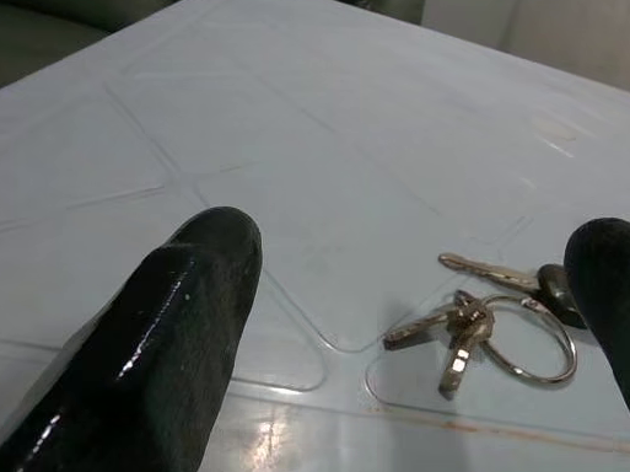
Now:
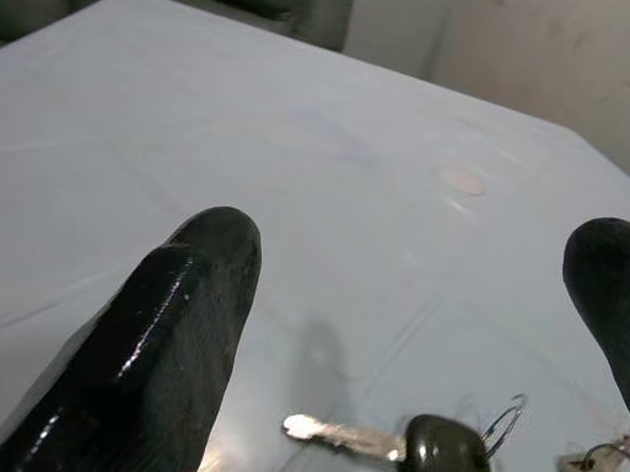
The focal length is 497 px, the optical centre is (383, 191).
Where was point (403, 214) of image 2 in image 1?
[506, 146]
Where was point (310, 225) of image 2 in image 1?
[429, 145]
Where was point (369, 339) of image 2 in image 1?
[495, 221]
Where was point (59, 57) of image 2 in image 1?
[202, 19]
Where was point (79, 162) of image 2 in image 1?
[240, 88]
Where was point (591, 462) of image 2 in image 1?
out of view
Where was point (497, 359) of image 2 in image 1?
hidden
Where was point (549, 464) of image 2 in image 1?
out of view
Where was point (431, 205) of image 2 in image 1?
[529, 143]
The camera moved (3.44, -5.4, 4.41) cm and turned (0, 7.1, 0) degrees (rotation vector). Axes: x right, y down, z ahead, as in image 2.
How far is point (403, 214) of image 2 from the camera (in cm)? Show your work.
Match in image 1: (506, 146)
Lens distortion: small
Corrected for the turn = (506, 146) rotated by (0, -7.1, 0) degrees = (442, 147)
Shift in y = 147 − 214 = -67 px
Pixels from centre = 147 − 191 = -44 px
Depth = (focal length × move down − pixels from centre × move ahead) ÷ shift = (497 × (-5.4) − (-44) × 4.41) ÷ (-67) = (-2683.8 − (-194.04)) ÷ (-67) = -2489.76 ÷ (-67) = 37.2 cm
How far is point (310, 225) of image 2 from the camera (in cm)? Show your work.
Match in image 1: (429, 145)
Lens distortion: small
Corrected for the turn = (429, 145) rotated by (0, -7.1, 0) degrees = (367, 145)
Shift in y = 145 − 225 = -80 px
Pixels from centre = 145 − 191 = -46 px
Depth = (focal length × move down − pixels from centre × move ahead) ÷ shift = (497 × (-5.4) − (-46) × 4.41) ÷ (-80) = (-2683.8 − (-202.86)) ÷ (-80) = -2480.94 ÷ (-80) = 31.0 cm
